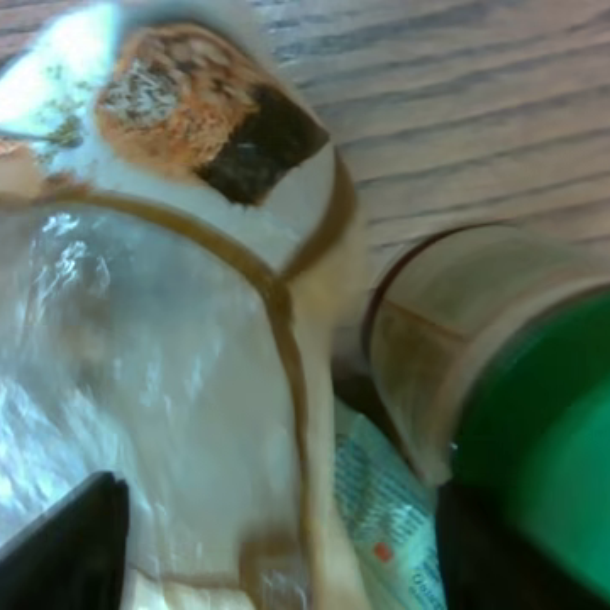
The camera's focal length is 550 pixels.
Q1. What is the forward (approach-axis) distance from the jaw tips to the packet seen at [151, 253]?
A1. 0.041 m.

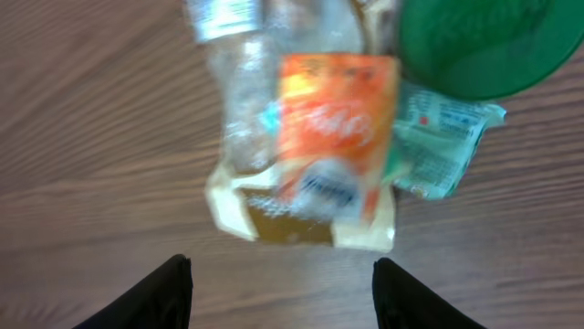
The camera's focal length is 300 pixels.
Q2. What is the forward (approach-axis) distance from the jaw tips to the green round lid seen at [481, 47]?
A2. 0.053 m.

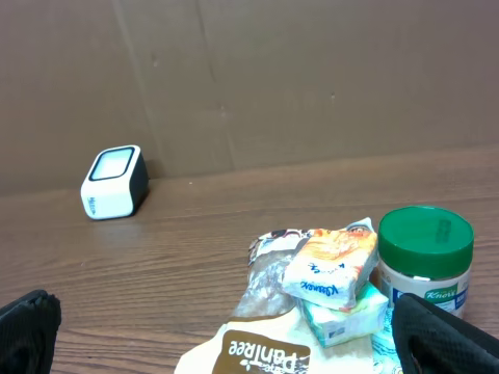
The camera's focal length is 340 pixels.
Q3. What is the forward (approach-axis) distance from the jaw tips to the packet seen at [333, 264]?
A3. 0.119 m.

